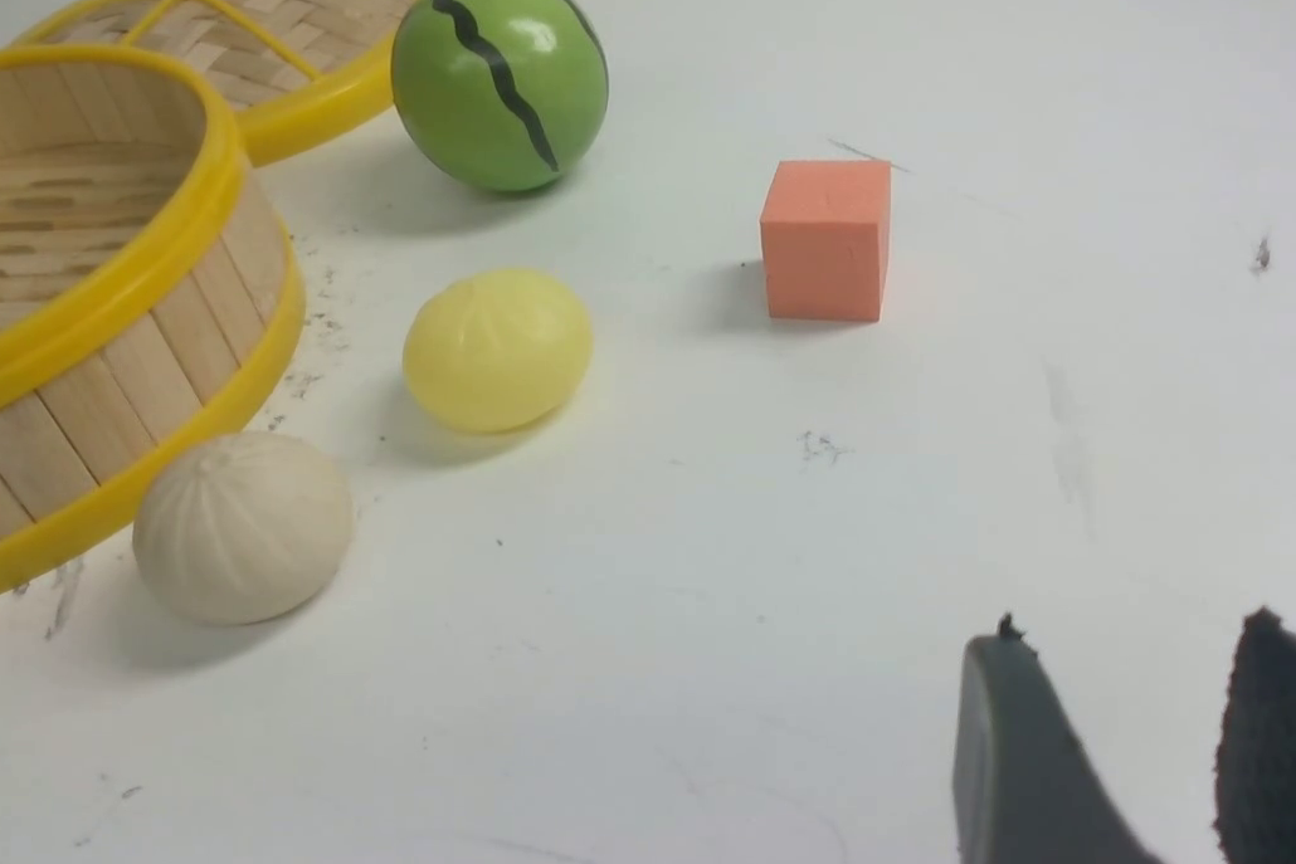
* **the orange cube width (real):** 35 mm.
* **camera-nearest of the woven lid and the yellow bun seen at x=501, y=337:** The yellow bun.
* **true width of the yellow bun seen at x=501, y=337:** 52 mm.
